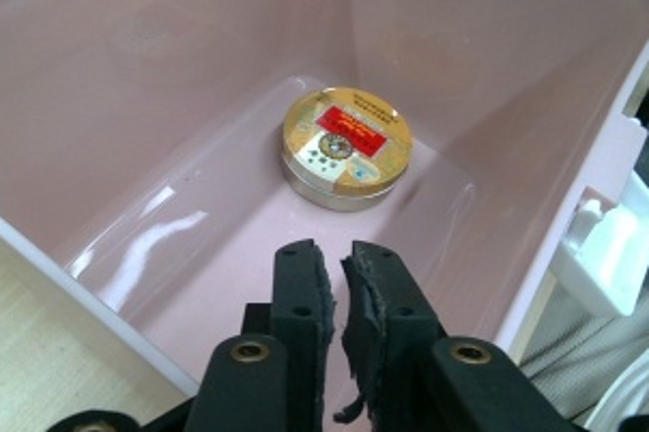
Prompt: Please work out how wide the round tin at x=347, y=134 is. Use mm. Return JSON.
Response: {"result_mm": 66}

